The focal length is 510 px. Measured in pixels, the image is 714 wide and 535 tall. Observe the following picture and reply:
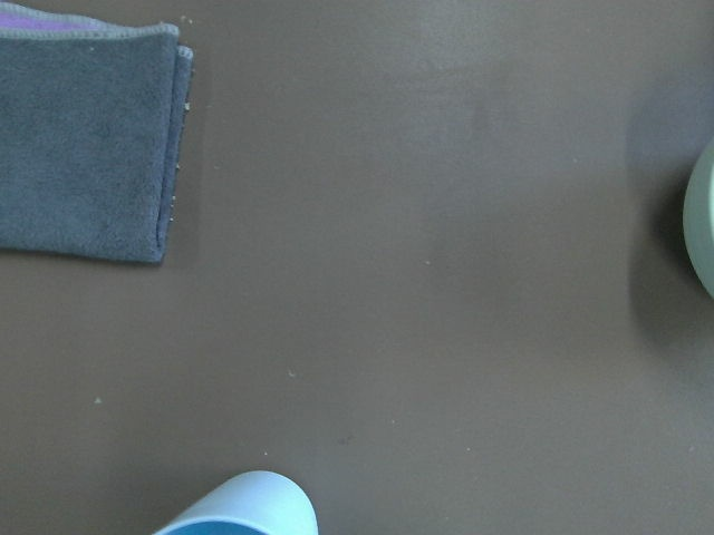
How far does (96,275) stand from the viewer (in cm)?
27.3

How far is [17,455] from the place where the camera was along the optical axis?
0.871ft

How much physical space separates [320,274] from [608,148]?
17.0 cm

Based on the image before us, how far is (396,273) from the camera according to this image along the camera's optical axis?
10.75 inches

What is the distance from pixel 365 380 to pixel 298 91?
0.160 meters

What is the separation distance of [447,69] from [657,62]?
0.115m

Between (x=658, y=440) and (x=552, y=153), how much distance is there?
0.527ft

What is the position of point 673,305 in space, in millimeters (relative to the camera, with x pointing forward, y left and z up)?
(272, -167, -21)

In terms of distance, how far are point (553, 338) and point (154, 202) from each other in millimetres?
223

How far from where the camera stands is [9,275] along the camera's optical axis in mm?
273

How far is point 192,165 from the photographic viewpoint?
0.278 meters

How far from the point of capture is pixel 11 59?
27.7 centimetres

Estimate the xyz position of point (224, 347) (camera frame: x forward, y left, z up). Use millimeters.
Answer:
(270, 69, -43)

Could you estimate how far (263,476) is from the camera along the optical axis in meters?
0.252

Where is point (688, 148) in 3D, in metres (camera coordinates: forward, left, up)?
(0.278, -0.180, 0.063)

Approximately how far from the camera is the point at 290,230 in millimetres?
275

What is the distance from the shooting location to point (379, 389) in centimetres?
26.9

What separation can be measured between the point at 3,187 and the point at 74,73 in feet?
0.234
